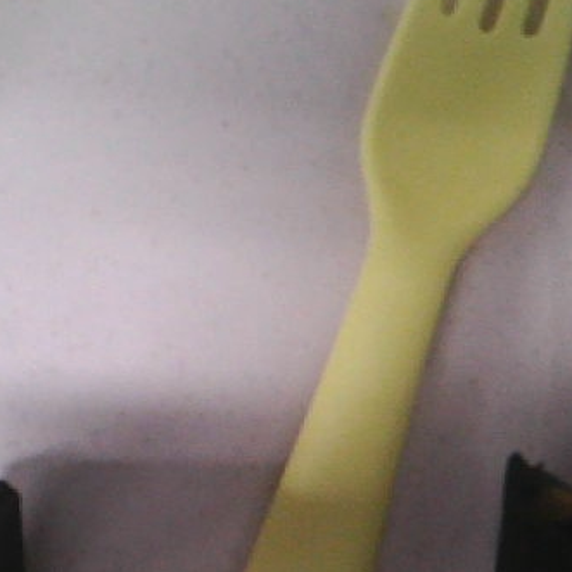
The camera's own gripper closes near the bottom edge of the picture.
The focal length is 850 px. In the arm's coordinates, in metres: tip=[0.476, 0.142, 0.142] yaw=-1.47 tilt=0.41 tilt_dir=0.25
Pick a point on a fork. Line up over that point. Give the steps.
Fork: pixel (469, 85)
Going straight down, the gripper lands at: (262, 535)
Offset right in the image ≈ 0.033 m
Offset up in the image ≈ 0.064 m
Image right, in the arm's axes = (cos(yaw), sin(yaw)) = (cos(-1.47), sin(-1.47)) = (0.101, -0.995)
Image up, in the arm's axes = (-sin(yaw), cos(yaw)) = (0.995, 0.101)
Move = offset right × image right + offset up × image up = 0.033 × (0.101, -0.995) + 0.064 × (0.995, 0.101) = (0.067, -0.026) m
Target = tip + move = (0.476, 0.142) + (0.067, -0.026) = (0.543, 0.116) m
Distance to move = √(0.067² + (-0.026)²) = 0.072 m
Lined up already (within 0.02 m)? 0.072 ≥ 0.02, so no
